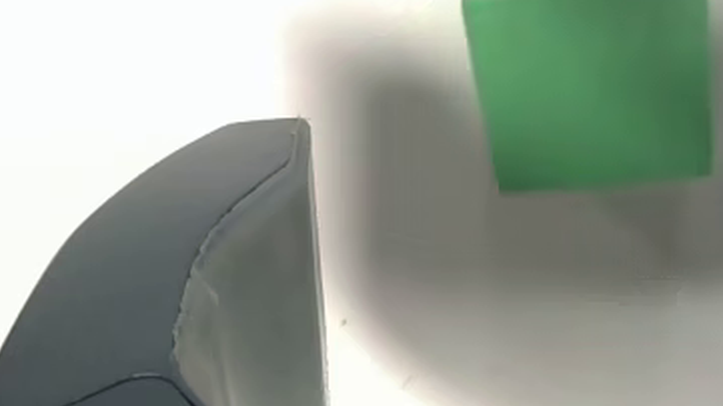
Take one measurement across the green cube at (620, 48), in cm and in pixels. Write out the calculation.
Real size ≈ 3.9 cm
Edge pixels: (471, 65), (710, 39)
Apparent size = √((710 − 471)² + (65 − 39)²) = 240 px
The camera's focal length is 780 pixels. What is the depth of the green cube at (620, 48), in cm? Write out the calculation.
Depth = focal length × real size / apparent size = 780 × 3.9 / 240 = 12.7 cm
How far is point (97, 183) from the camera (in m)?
0.238
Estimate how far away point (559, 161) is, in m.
0.147
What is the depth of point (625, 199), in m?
0.189
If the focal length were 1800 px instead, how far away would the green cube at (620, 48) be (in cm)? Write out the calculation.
Depth = focal length × real size / apparent size = 1800 × 3.9 / 240 = 29.2 cm
